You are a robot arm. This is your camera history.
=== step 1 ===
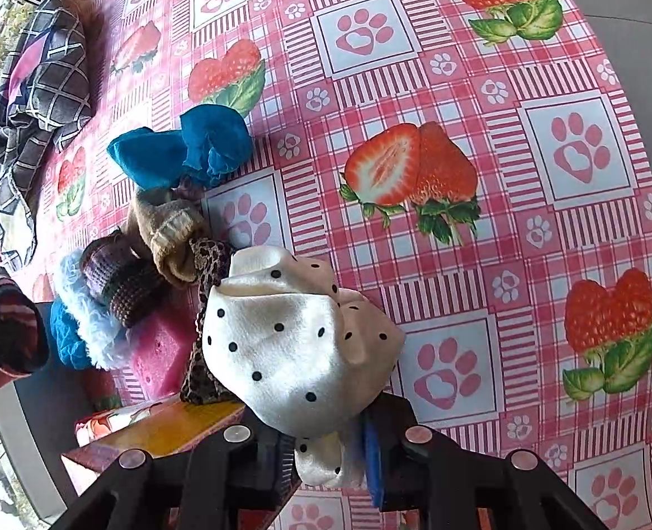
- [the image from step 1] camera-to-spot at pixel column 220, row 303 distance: 0.09 m
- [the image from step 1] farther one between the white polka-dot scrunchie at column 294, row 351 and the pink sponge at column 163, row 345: The pink sponge
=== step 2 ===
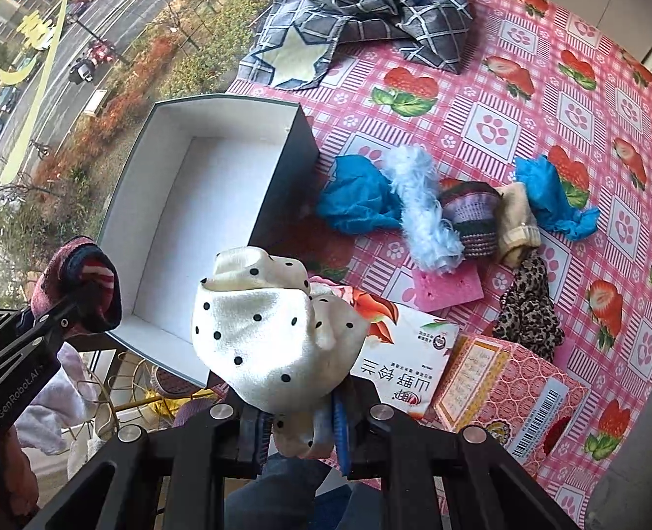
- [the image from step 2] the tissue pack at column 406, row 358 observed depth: 0.24 m
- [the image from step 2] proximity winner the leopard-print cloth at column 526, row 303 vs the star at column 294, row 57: The leopard-print cloth
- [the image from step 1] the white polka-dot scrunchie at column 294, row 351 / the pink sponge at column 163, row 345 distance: 0.21 m
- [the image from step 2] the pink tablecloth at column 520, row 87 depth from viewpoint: 0.31 m
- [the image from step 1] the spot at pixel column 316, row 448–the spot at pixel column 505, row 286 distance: 0.16 m
